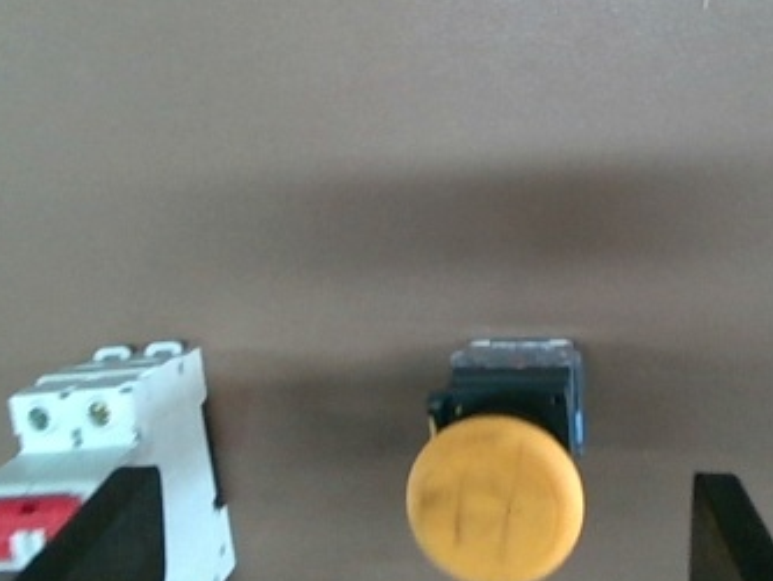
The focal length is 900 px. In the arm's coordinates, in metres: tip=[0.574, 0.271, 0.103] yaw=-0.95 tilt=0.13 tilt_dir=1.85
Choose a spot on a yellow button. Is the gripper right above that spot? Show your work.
Yellow button: pixel (493, 484)
Spot straight below the gripper: (464, 429)
Error right in the image ~ 0.006 m
Error up in the image ~ -0.010 m
Image right, in the arm's axes = (cos(yaw), sin(yaw)) = (cos(-0.95), sin(-0.95)) = (0.582, -0.813)
Image up, in the arm's axes = (-sin(yaw), cos(yaw)) = (0.813, 0.582)
Move = error right * image right + error up * image up = 0.006 * (0.582, -0.813) + (-0.010) * (0.813, 0.582) = (-0.005, -0.011) m
Target = tip + move = (0.574, 0.271) + (-0.005, -0.011) = (0.569, 0.260) m
Distance to move = sqrt((-0.005)**2 + (-0.011)**2) = 0.012 m
Lined up (within 0.02 m)? 0.012 < 0.02, so yes
